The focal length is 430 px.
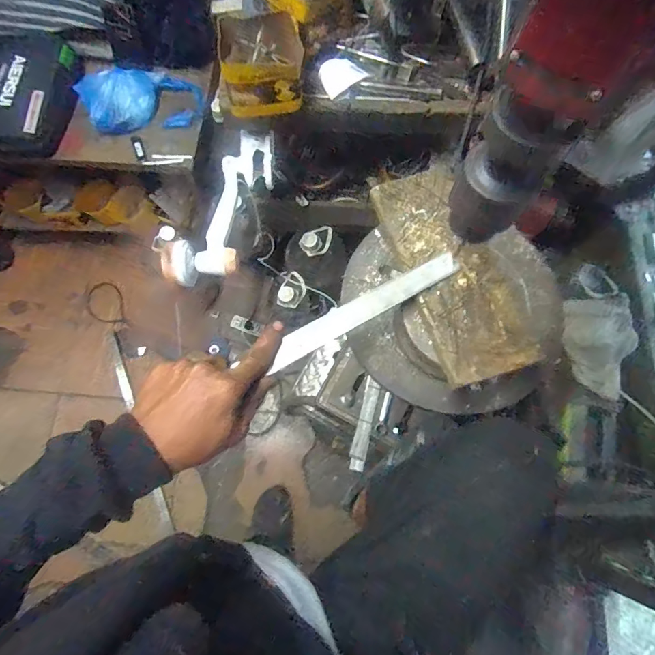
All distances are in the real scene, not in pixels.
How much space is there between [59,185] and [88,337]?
1.547 feet

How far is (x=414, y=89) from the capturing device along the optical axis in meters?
0.73

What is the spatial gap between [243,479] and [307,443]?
21.9 centimetres

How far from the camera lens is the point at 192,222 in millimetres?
1261

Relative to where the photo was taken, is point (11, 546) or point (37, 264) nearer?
point (11, 546)

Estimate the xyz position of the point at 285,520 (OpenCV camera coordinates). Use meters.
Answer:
(-0.118, 0.545, 1.220)

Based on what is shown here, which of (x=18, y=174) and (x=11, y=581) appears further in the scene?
(x=18, y=174)

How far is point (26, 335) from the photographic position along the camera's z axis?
4.402ft

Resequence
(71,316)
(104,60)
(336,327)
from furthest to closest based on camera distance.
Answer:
(71,316)
(104,60)
(336,327)

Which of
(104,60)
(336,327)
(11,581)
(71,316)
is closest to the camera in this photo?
(11,581)

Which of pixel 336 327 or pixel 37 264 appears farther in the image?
pixel 37 264

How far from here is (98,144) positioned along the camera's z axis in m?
1.04

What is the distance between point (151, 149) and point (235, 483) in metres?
0.95

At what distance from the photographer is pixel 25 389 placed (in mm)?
1338

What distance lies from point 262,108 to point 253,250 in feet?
2.19

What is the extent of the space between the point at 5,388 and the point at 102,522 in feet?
4.21

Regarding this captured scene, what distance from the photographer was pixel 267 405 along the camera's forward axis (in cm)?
135.5

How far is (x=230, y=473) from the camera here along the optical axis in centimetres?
129.1

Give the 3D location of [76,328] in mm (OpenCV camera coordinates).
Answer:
(-813, 3, 1374)

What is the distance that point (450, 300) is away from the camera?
417 mm

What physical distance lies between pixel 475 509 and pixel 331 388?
47.5cm

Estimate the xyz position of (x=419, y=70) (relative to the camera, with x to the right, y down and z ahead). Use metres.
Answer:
(0.156, -0.435, 0.715)

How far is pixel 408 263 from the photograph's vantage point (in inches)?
16.85
